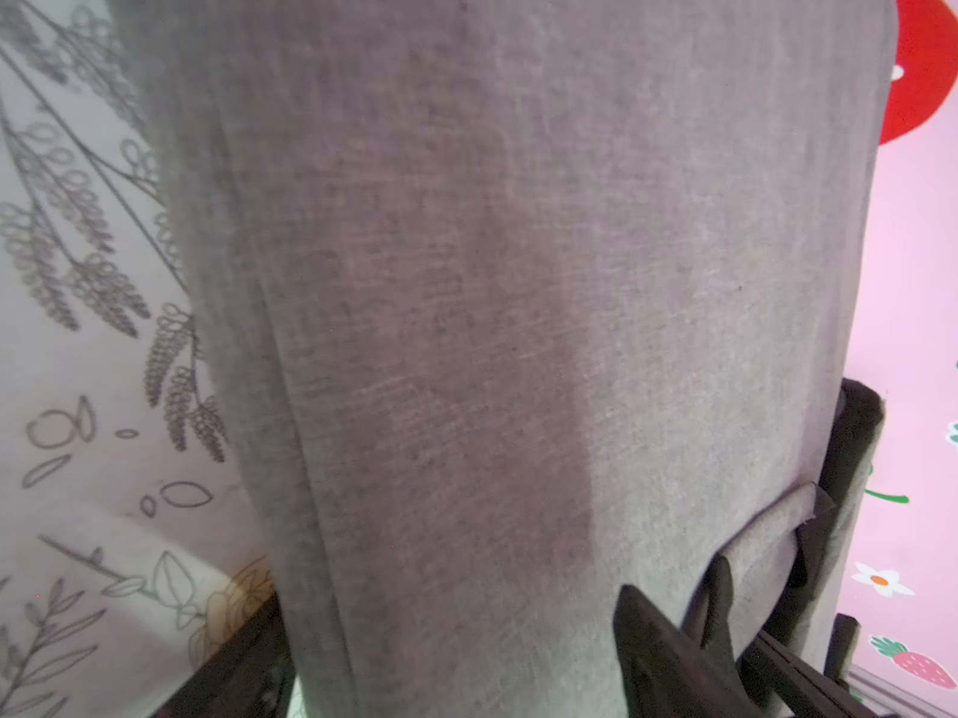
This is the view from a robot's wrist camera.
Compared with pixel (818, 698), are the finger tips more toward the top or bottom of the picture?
Top.
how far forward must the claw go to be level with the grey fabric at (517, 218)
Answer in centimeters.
Approx. 2.0 centimeters.
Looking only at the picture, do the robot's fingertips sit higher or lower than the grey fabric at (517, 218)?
Lower.
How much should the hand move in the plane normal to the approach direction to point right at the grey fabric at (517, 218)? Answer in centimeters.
1.1 centimeters to the right, then 7.8 centimeters up.
